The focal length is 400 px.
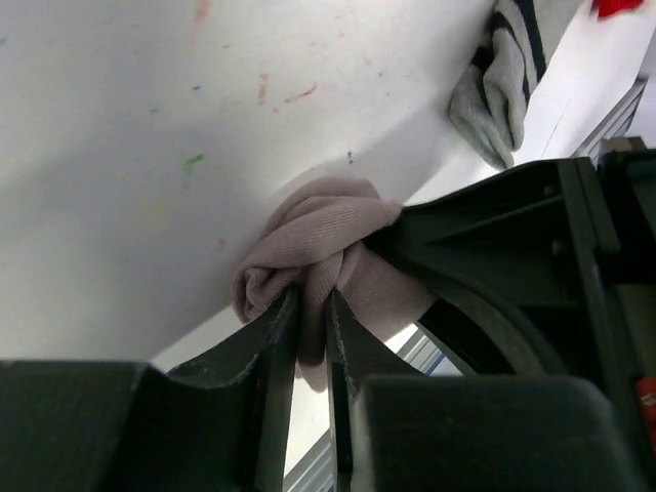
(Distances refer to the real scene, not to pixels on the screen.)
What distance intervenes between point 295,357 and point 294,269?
3.2cm

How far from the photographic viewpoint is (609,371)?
3.06 inches

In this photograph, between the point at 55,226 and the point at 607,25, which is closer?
the point at 55,226

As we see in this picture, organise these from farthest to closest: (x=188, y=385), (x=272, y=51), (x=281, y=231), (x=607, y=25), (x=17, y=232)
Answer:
(x=607, y=25) > (x=281, y=231) > (x=272, y=51) > (x=17, y=232) > (x=188, y=385)

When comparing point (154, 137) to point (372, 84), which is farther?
point (372, 84)

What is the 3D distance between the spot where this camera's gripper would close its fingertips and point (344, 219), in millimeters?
32

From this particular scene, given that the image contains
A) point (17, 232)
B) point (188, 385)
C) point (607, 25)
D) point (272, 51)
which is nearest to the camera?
point (188, 385)

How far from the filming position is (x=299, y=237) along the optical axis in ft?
0.438

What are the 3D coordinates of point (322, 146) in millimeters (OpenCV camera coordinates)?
(-1, -37, 147)

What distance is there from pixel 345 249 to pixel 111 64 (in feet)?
0.296

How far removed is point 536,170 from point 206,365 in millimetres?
124

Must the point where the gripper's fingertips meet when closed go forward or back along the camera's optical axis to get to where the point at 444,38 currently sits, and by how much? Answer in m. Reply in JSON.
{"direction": "forward", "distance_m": 0.021}

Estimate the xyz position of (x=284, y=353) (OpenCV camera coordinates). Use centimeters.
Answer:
(-1.1, 2.8, 10.7)

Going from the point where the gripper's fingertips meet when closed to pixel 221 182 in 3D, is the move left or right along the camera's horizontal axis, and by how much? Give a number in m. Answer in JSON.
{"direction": "left", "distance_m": 0.026}

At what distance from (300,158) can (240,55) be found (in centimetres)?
4.1

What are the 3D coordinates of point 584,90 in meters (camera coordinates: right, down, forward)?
(0.225, -0.138, 0.346)

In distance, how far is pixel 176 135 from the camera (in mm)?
106

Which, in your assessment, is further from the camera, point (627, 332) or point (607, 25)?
point (607, 25)

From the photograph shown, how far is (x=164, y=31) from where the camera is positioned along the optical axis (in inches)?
3.67

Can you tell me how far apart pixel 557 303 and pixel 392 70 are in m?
0.106

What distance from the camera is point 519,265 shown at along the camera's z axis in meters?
0.122

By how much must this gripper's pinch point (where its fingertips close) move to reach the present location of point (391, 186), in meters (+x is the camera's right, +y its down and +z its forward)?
(0.037, -0.047, 0.042)

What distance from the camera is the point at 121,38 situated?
8.8 cm

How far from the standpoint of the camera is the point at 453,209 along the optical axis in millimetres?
154

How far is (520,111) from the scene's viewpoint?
20.8cm

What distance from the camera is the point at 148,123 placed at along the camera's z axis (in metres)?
0.100

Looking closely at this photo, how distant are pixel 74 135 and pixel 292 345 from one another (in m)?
0.083
